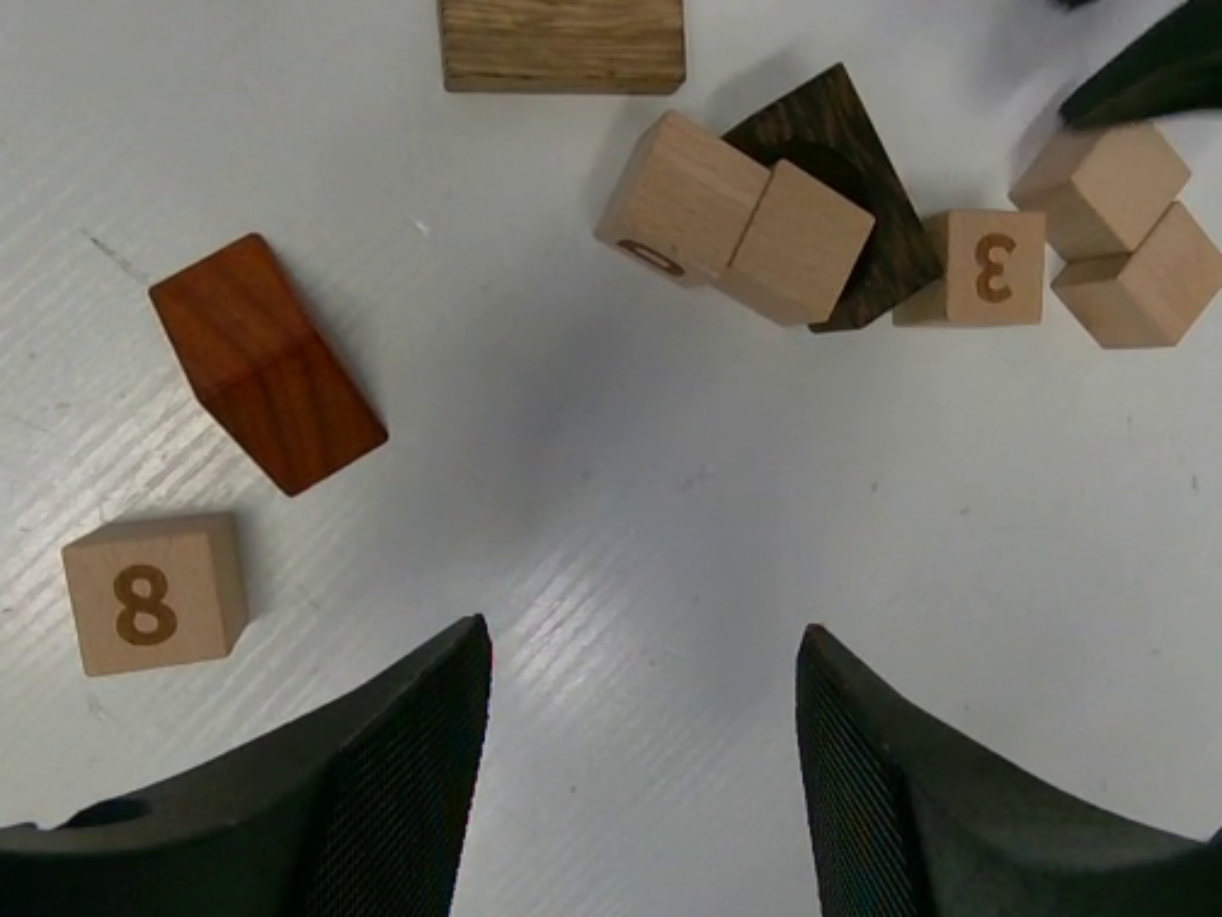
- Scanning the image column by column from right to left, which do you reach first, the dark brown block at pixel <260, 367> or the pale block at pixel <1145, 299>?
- The pale block
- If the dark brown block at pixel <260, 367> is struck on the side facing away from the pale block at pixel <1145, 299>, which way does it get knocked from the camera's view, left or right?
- Right
